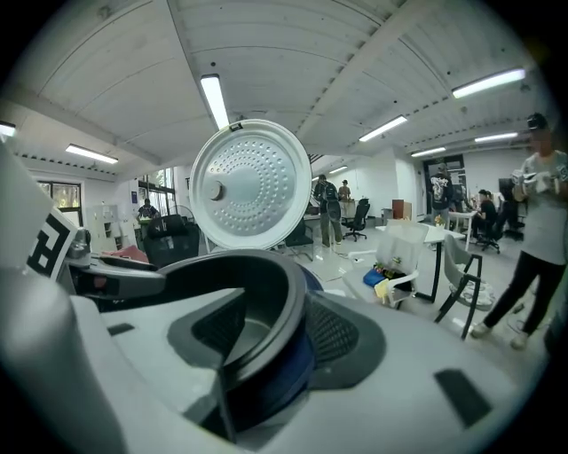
**Question:** In this picture, how far from the camera is point 385,166?
1: 1.49 metres
2: 3.53 metres
3: 0.97 metres
4: 2.30 metres
**Answer:** 2

**Question:** Point 358,266 from point 279,215, distance?
1: 1.53 metres
2: 2.25 metres
**Answer:** 2

**Question:** Along the viewing direction, how far away is point 343,149?
1: 3.76 metres
2: 2.25 metres
**Answer:** 1

**Question:** Find the depth of point 290,114.
1: 2.18 metres
2: 4.48 metres
**Answer:** 1

**Question:** Point 358,266 and point 333,141: how much farther off is the second one?
1: 1.39 metres
2: 0.87 metres
**Answer:** 1

**Question:** Give me the range from the camera to point 279,215.
1: 0.44 metres
2: 0.24 metres
**Answer:** 2

**Question:** Please report the distance between the lens and point 290,198.
1: 0.24 metres
2: 0.13 metres
3: 0.07 metres
**Answer:** 1

